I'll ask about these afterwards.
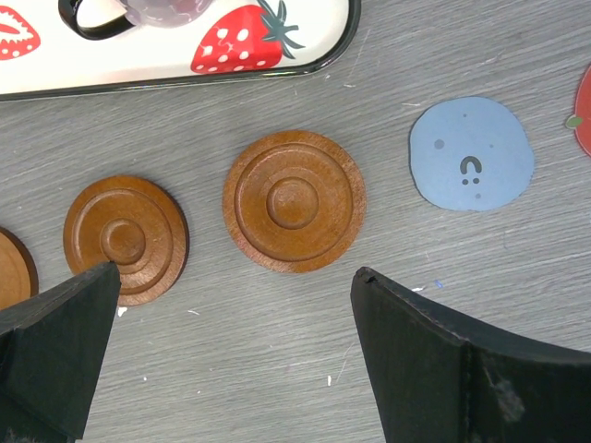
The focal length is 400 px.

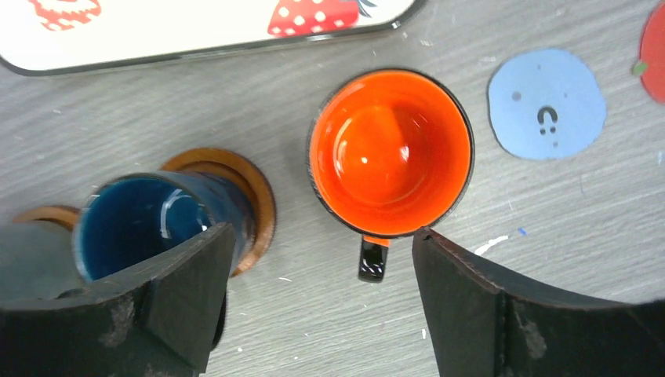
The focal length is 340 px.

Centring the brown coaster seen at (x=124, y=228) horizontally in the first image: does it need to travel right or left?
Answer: right
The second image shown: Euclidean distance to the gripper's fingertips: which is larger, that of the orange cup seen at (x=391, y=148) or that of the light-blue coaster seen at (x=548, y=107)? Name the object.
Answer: the light-blue coaster
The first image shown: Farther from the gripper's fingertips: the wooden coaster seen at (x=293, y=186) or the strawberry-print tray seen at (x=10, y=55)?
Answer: the strawberry-print tray
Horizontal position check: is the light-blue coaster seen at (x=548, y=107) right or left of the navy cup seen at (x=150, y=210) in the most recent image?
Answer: right
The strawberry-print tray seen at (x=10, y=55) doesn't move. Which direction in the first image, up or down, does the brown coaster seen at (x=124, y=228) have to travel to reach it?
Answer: up
